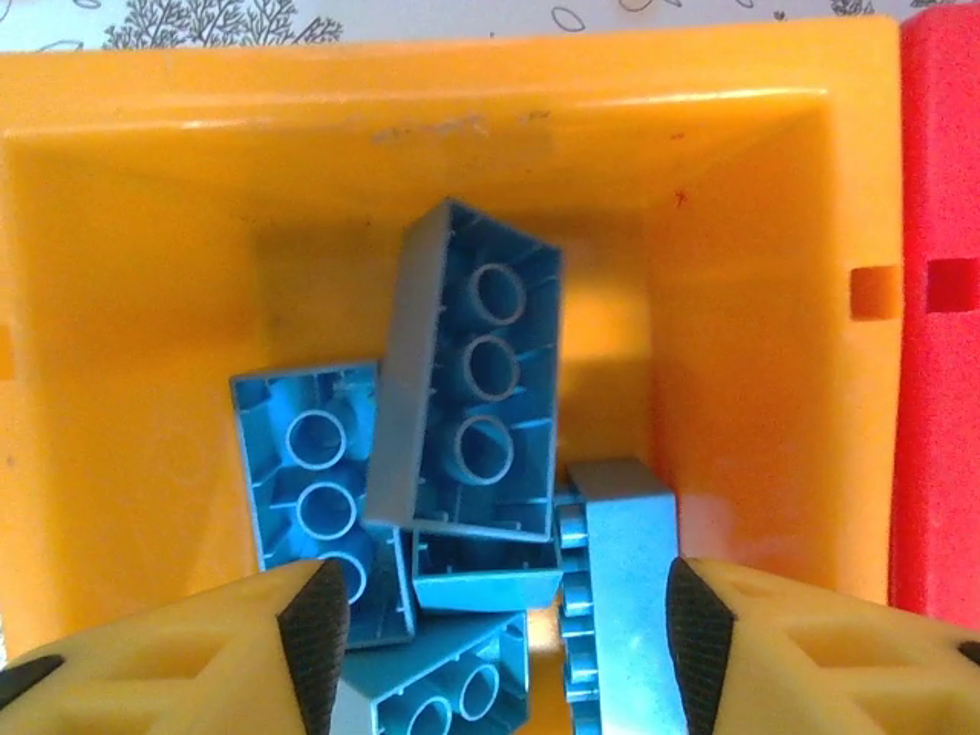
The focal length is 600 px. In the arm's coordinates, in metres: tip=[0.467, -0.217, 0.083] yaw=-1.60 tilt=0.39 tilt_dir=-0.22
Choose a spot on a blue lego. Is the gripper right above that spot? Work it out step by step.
Blue lego: at (464, 444)
Going straight down, the gripper lands at: (495, 531)
Error right in the picture ≈ -0.006 m
Error up in the picture ≈ 0.017 m
Picture right, in the arm's axes = (cos(yaw), sin(yaw)) = (cos(-1.60), sin(-1.60)) = (-0.029, -1.000)
Picture up, in the arm's axes = (-sin(yaw), cos(yaw)) = (1.000, -0.029)
Move = error right * picture right + error up * picture up = -0.006 * (-0.029, -1.000) + 0.017 * (1.000, -0.029) = (0.017, 0.006) m
Target = tip + move = (0.467, -0.217) + (0.017, 0.006) = (0.484, -0.211) m
Distance to move = sqrt(0.017^2 + 0.006^2) = 0.018 m
Lined up (within 0.02 m)? 0.018 < 0.02, so yes
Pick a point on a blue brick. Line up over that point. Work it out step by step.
Blue brick: at (617, 516)
Going straight down, the gripper lands at: (495, 531)
Error right in the picture ≈ 0.025 m
Error up in the picture ≈ 0.002 m
Picture right, in the arm's axes = (cos(yaw), sin(yaw)) = (cos(-1.60), sin(-1.60)) = (-0.029, -1.000)
Picture up, in the arm's axes = (-sin(yaw), cos(yaw)) = (1.000, -0.029)
Move = error right * picture right + error up * picture up = 0.025 * (-0.029, -1.000) + 0.002 * (1.000, -0.029) = (0.001, -0.025) m
Target = tip + move = (0.467, -0.217) + (0.001, -0.025) = (0.468, -0.242) m
Distance to move = sqrt(0.001^2 + (-0.025)^2) = 0.025 m
Lined up already (within 0.02 m)? 0.025 >= 0.02, so no
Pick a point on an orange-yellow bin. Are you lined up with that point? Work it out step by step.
Orange-yellow bin: at (205, 205)
Going straight down, the gripper lands at: (495, 531)
Error right in the picture ≈ -0.055 m
Error up in the picture ≈ 0.065 m
Picture right, in the arm's axes = (cos(yaw), sin(yaw)) = (cos(-1.60), sin(-1.60)) = (-0.029, -1.000)
Picture up, in the arm's axes = (-sin(yaw), cos(yaw)) = (1.000, -0.029)
Move = error right * picture right + error up * picture up = -0.055 * (-0.029, -1.000) + 0.065 * (1.000, -0.029) = (0.067, 0.053) m
Target = tip + move = (0.467, -0.217) + (0.067, 0.053) = (0.534, -0.164) m
Distance to move = sqrt(0.067^2 + 0.053^2) = 0.085 m
Lined up (within 0.02 m)? 0.085 >= 0.02, so no
